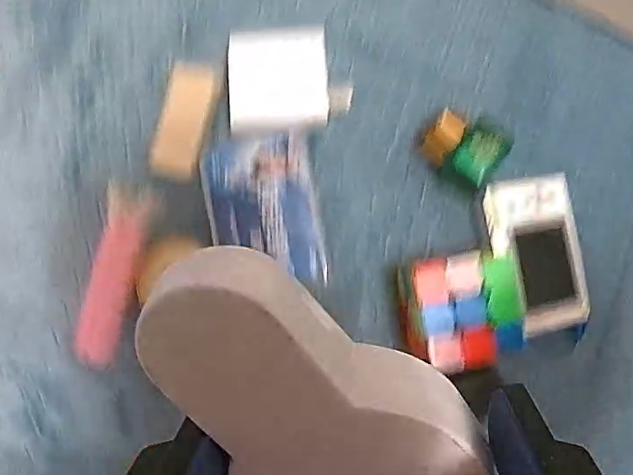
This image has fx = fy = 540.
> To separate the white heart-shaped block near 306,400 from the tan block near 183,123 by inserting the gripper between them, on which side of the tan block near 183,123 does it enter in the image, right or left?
right
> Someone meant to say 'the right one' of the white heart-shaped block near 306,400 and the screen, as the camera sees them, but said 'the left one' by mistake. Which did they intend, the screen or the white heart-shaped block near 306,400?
the screen
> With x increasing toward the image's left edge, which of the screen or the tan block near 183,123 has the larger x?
the tan block
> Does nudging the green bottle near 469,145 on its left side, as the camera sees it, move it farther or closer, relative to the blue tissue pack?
farther
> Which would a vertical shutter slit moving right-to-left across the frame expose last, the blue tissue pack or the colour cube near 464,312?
the blue tissue pack
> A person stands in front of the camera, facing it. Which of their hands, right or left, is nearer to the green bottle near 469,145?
left
